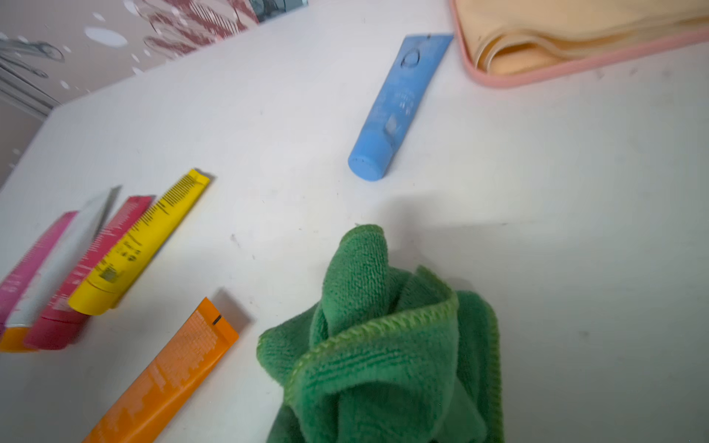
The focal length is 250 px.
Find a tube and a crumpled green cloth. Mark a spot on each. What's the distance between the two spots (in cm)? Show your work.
Tube: pixel (168, 375), depth ≈ 15.8 cm
Crumpled green cloth: pixel (383, 346), depth ≈ 6.4 cm
Offset across the image ≈ 14.1 cm
Depth offset = 15.8 − 6.4 = 9.4 cm
Distance = √(offset across the image² + depth offset²) = √(14.1² + 9.4²) = 16.9 cm
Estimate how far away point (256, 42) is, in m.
0.312
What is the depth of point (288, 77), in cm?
25.9
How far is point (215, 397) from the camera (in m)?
0.172
